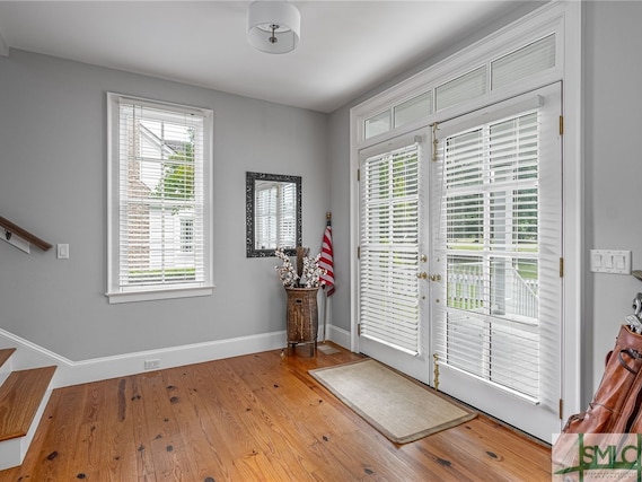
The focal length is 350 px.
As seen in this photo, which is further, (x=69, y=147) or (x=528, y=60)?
(x=69, y=147)

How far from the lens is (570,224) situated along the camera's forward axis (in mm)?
2029

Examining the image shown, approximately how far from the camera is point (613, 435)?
1571 mm

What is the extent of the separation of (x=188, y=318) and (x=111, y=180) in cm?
148

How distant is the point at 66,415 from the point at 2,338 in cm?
87

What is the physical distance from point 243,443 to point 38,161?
2.71 meters

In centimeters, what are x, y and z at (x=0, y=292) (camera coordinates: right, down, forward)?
(-252, 41, 263)

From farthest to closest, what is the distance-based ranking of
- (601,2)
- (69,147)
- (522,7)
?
(69,147)
(522,7)
(601,2)

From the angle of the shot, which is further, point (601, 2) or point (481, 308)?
point (481, 308)

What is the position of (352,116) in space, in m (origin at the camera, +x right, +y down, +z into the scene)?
(0.34, -1.35, 3.79)

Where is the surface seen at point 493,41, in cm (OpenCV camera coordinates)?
(118, -137, 244)

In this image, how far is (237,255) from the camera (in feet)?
12.1

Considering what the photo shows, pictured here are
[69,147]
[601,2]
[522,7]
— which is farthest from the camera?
[69,147]

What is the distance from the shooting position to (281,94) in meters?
3.67

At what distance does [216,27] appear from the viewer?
8.14 feet

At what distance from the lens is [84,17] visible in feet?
7.64

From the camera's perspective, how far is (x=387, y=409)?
2583mm

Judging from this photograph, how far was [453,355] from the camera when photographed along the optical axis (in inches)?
109

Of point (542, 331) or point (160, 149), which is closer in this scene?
point (542, 331)

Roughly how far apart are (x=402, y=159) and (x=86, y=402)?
3274 mm

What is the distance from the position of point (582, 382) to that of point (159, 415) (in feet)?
8.84

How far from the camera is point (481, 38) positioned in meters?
2.53

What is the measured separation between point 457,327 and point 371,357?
116 centimetres
